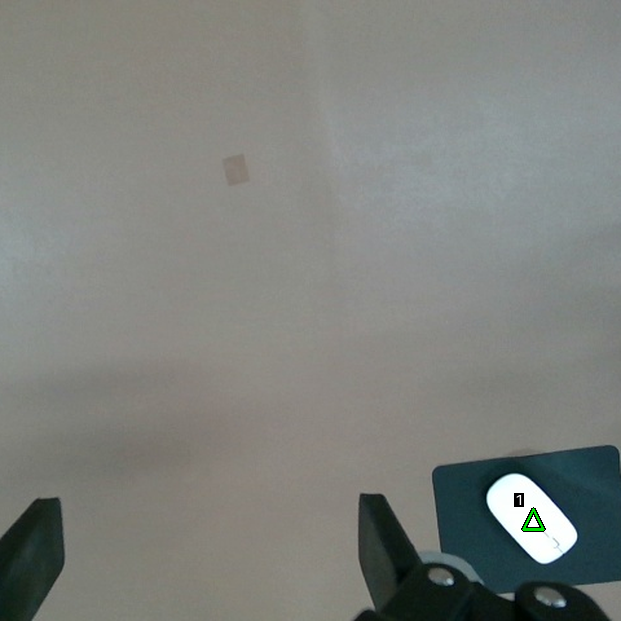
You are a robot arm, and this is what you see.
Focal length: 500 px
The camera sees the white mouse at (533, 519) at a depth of 53.7 centimeters.
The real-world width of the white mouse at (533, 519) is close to 5.6 centimeters.
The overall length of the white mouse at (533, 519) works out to 10.8 centimeters.
